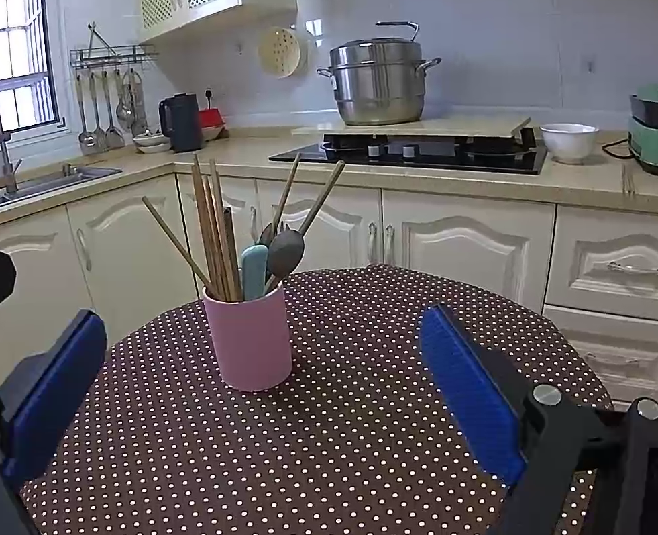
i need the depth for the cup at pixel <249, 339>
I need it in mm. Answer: 395
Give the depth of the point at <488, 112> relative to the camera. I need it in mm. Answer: 1239
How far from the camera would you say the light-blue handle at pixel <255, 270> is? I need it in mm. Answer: 350
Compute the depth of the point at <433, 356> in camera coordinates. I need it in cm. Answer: 11.6
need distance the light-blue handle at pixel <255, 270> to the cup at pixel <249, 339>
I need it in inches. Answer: 3.2
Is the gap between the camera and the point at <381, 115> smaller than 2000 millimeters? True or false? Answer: True.
